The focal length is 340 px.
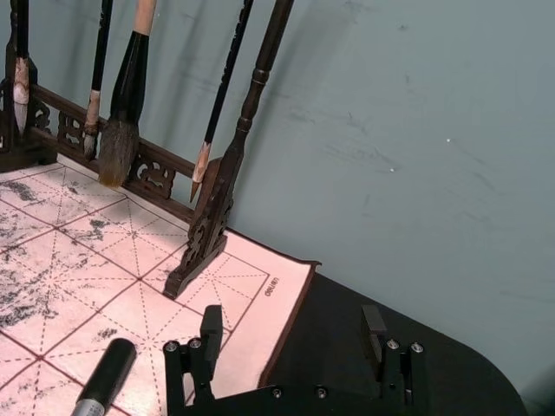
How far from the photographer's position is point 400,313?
0.41 m

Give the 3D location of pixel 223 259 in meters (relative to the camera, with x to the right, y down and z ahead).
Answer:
(-0.061, 0.057, 0.377)

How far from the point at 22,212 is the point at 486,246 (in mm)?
478

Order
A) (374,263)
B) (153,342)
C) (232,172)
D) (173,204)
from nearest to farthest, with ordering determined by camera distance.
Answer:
(153,342) → (232,172) → (173,204) → (374,263)

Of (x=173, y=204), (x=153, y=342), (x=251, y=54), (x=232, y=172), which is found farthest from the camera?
(x=251, y=54)

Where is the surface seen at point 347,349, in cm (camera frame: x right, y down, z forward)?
(6.6, 13.5, 32.5)

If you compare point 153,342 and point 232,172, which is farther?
point 232,172

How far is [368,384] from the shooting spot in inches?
11.80

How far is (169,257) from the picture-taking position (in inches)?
13.68

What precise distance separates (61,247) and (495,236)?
17.07 inches

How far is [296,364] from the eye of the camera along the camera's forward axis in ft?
0.95

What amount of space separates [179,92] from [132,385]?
1.026ft

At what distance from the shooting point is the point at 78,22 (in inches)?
16.37

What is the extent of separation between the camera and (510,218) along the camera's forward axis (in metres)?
0.35

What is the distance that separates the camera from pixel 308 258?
42.3cm

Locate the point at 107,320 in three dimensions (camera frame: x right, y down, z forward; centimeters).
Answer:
(-13.3, 8.7, 26.3)

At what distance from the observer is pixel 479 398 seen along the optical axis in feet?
1.07

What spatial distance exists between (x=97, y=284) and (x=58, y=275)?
0.03 meters

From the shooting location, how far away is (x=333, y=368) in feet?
0.99

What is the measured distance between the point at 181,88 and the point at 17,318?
282mm

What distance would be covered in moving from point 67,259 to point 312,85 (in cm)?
29.1

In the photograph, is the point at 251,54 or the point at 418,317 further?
the point at 418,317
